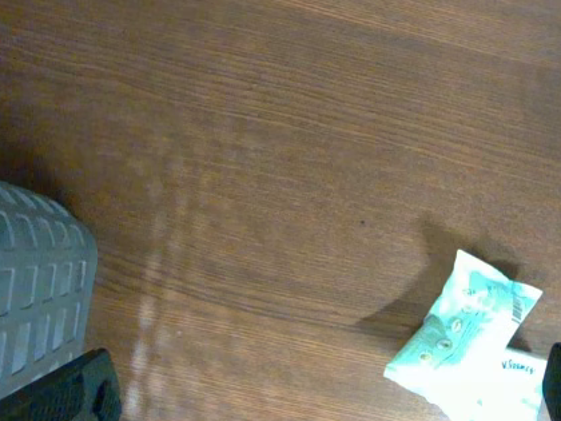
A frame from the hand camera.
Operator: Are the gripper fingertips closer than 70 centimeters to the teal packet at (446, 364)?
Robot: Yes.
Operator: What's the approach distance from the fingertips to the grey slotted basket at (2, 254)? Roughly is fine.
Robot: 12 centimeters.
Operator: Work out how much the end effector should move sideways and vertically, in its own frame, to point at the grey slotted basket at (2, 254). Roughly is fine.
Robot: Left 17 centimeters; down 4 centimeters.
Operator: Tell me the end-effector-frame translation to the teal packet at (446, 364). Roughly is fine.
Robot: Right 9 centimeters; down 18 centimeters; forward 18 centimeters.
